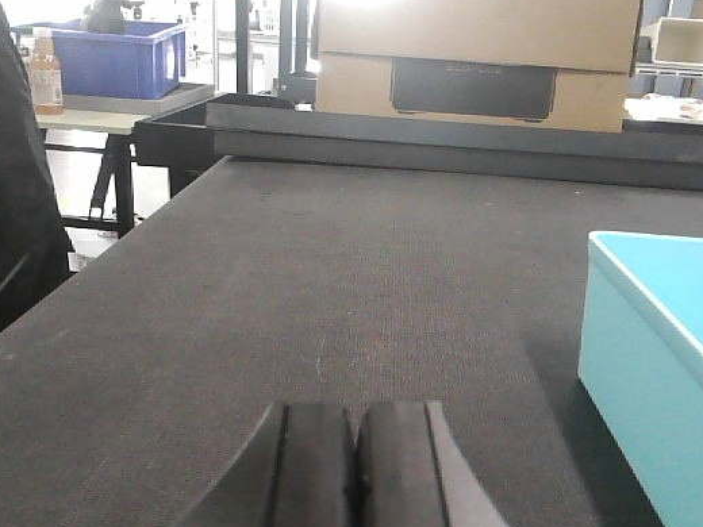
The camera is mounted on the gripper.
Estimate how far from the lens the dark blue bin seen at (116, 58) is. Reply in plain English.
Approximately 57.1 in.
Who's farther from the camera here, the orange bottle seen at (47, 72) or the cardboard box seen at (479, 50)? Reply in plain English.
That's the orange bottle.
what depth is pixel (362, 158) at
Reply in plain English.
About 38.1 in from the camera.
Any idea how far pixel (356, 516) is from the cardboard box seen at (479, 50)? Reply in plain English.
Straight line: 37.1 in.
does pixel (356, 516) sit further than 1.9 in away from the lens
yep
